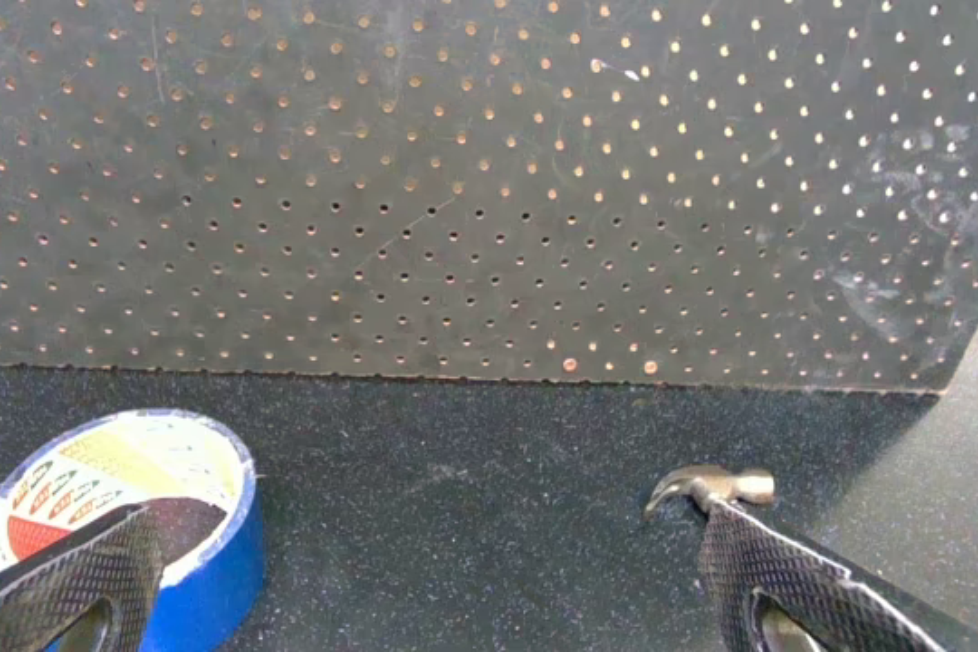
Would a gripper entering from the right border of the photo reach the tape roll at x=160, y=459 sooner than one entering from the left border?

No.

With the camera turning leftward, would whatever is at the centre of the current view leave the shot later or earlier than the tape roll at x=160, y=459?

Earlier.

